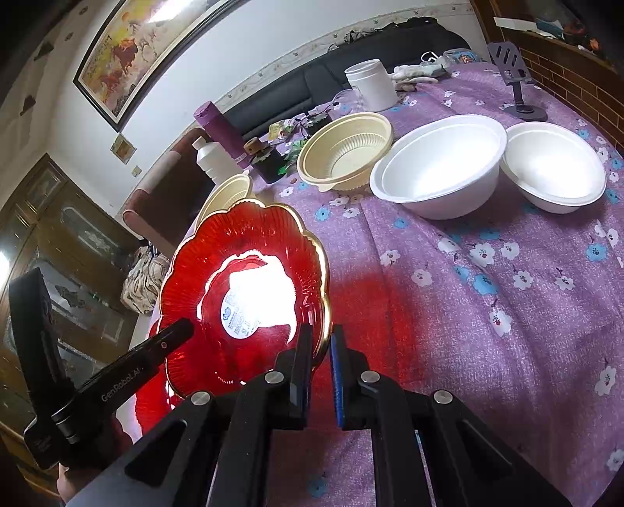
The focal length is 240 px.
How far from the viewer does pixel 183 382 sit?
15.0 cm

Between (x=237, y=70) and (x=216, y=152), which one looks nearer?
(x=216, y=152)

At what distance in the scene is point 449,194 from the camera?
15.1 cm

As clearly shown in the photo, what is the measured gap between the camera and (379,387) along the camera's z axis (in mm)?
70

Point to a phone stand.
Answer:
(515, 84)

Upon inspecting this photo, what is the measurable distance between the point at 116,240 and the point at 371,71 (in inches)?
139.62

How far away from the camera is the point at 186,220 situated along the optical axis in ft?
4.58

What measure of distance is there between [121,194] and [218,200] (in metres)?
2.97

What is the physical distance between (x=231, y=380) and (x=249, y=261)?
0.09 metres

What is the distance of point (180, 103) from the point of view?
1.38 metres

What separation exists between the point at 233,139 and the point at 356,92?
0.33 m

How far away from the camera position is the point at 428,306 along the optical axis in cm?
18.1

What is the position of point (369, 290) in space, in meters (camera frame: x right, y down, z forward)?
(0.048, 0.020, 0.218)

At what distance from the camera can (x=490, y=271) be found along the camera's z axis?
16.4cm

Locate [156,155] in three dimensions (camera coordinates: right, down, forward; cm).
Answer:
(-160.6, -111.6, 178.2)

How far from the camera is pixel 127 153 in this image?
5.565 ft

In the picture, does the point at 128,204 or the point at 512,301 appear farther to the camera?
the point at 128,204

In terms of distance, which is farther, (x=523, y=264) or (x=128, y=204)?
(x=128, y=204)
